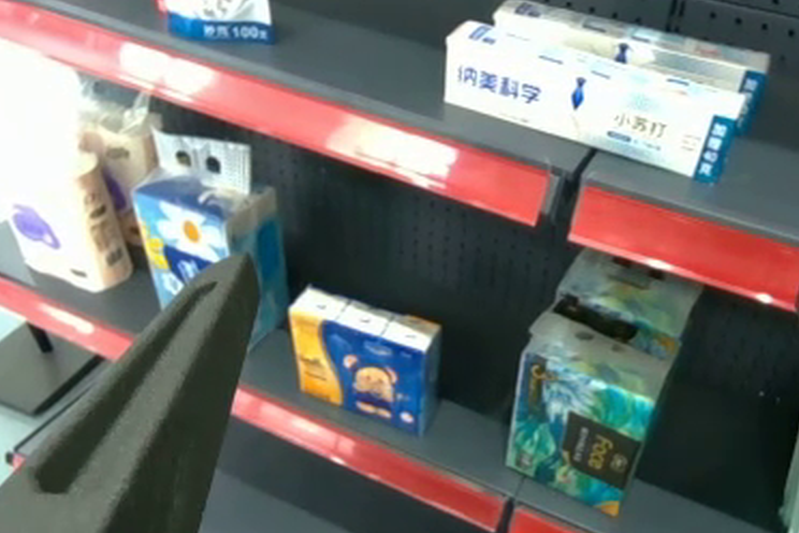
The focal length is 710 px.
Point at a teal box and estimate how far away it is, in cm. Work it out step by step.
Pixel: (589, 392)
Edges: (517, 388), (645, 438)
Apparent span = sqrt((645 - 517)^2 + (438 - 388)^2) = 137 px
Physical span ≈ 13.1 cm
Depth = focal length * physical span / apparent span = 710 * 13.1 / 137 = 67.9 cm
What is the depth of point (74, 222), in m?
0.864
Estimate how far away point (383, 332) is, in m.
0.732
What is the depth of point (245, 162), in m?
0.767
